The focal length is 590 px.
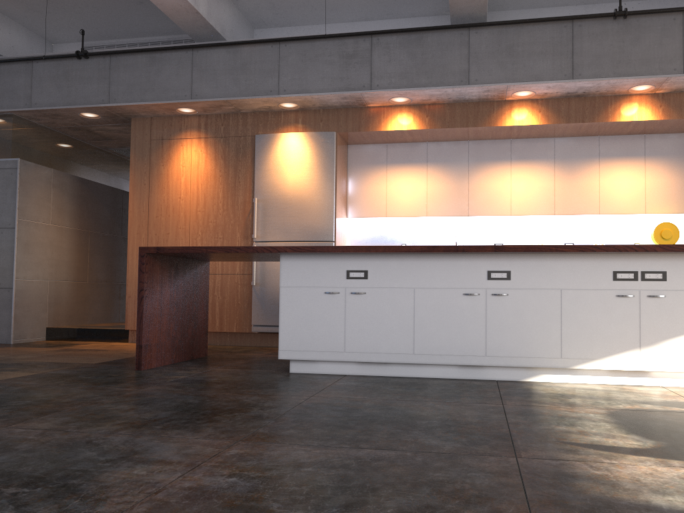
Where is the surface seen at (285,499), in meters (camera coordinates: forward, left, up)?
(1.73, 0.24, -0.67)

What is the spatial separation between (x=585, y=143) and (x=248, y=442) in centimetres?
567

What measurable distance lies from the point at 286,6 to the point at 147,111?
6.66 feet

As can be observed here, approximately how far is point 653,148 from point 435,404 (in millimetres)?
4824

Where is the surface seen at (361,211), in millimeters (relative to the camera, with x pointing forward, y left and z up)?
(7160, 75, 702)

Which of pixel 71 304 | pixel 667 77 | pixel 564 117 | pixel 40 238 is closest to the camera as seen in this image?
pixel 667 77

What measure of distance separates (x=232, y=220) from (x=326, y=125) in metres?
1.53

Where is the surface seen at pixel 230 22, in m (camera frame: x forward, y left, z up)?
(6.79, 1.58, 2.83)

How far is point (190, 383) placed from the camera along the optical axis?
13.0 ft

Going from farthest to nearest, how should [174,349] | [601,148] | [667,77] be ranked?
[601,148] > [667,77] > [174,349]

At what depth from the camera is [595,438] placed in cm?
253

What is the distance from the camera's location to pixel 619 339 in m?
4.07

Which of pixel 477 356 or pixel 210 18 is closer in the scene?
pixel 477 356

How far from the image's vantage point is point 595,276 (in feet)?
13.5

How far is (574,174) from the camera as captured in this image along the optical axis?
22.1ft

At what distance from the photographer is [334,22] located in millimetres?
7312

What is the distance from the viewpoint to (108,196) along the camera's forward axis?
8.53 metres

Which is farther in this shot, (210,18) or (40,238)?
(40,238)

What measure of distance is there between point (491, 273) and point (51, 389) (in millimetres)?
2988

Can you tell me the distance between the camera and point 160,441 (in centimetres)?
240

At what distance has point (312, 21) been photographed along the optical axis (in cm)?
730

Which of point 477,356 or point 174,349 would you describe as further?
point 174,349

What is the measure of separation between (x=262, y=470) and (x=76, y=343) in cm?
585
